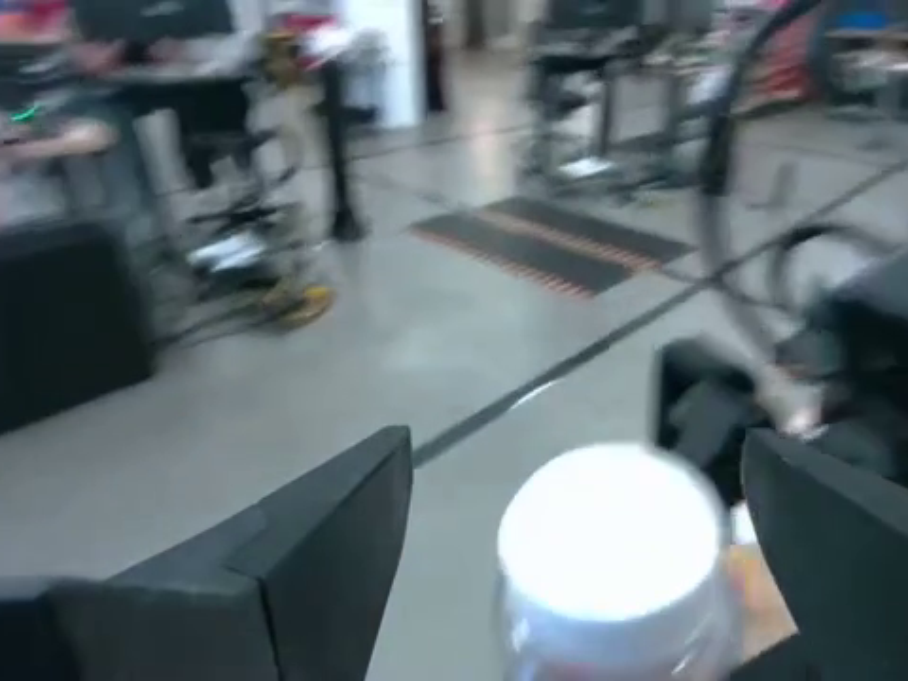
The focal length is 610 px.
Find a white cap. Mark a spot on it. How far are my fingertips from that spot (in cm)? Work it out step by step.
Where the fingertips would meet: at (580, 453), depth ≈ 11.0 cm
White cap: at (611, 549), depth ≈ 13.2 cm
Forward = object depth - fingertip depth = 13.2 - 11.0 = 2.2 cm
Right of the fingertips ≈ 0.9 cm
Down from the fingertips ≈ 2.5 cm
Distance = √(forward² + right² + down²) = √(2.2² + 0.9² + 2.5²) = 3.4 cm
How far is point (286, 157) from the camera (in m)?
3.179
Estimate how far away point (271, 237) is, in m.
3.143
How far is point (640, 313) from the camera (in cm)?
273.0
